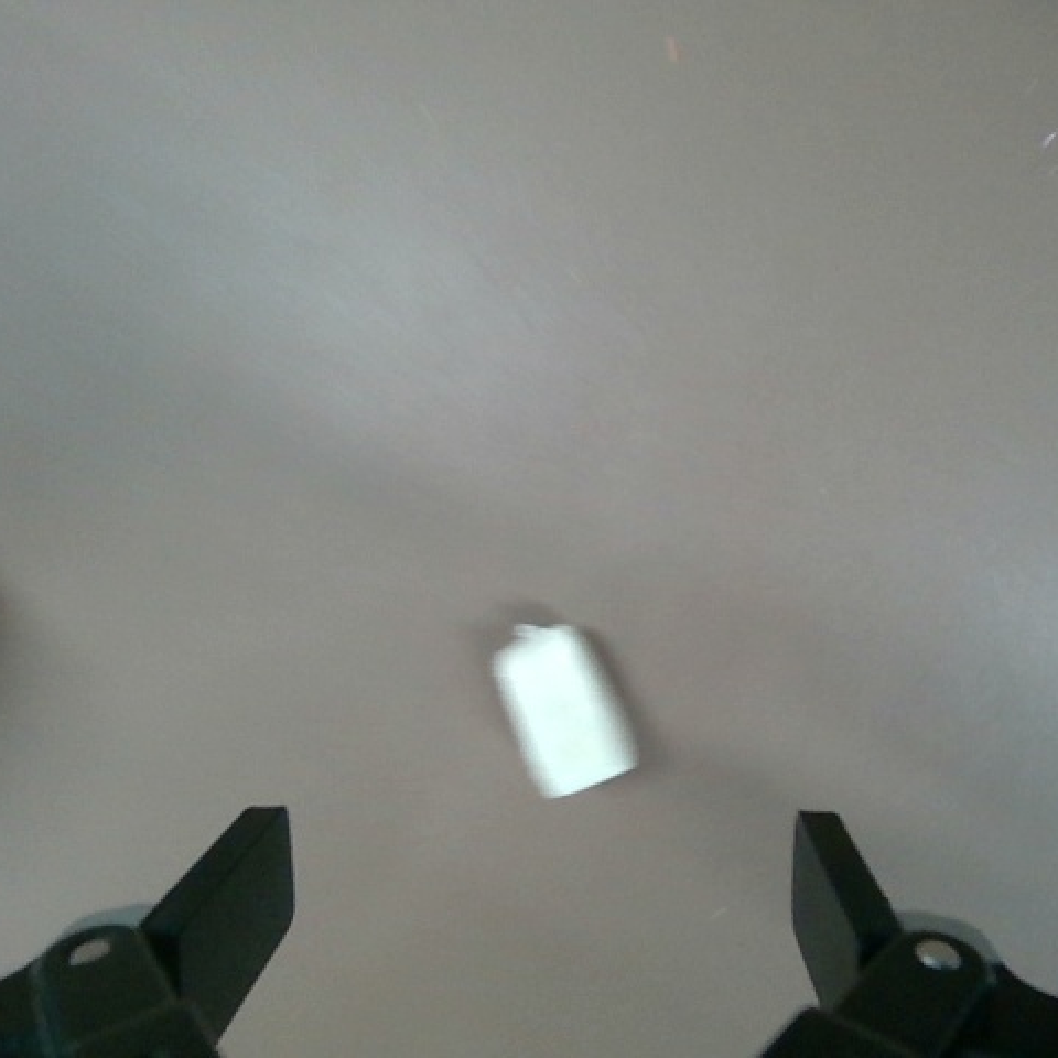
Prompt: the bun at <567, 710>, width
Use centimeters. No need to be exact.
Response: roughly 5 centimeters

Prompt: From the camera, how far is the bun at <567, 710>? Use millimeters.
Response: roughly 365 millimeters

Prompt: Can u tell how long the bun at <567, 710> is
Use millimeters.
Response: roughly 75 millimeters

